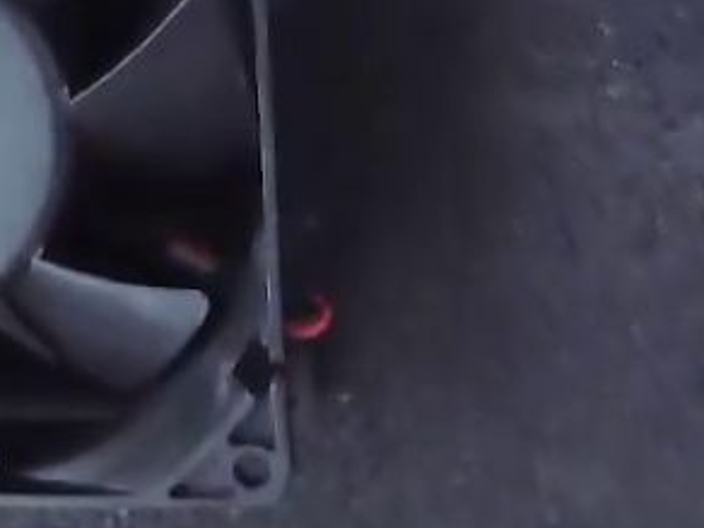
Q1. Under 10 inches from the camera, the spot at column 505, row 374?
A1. Yes.

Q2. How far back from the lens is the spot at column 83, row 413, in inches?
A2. Around 6.5 inches.

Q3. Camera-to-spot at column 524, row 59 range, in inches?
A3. Around 7.0 inches.

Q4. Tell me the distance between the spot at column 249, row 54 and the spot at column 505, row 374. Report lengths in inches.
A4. Around 2.4 inches.

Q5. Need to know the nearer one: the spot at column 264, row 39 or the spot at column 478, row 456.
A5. The spot at column 264, row 39.

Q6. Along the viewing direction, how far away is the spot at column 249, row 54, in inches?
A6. Around 6.0 inches.

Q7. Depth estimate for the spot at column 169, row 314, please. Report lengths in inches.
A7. Around 6.2 inches.

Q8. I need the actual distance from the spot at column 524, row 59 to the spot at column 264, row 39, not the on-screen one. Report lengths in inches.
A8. Around 1.7 inches.

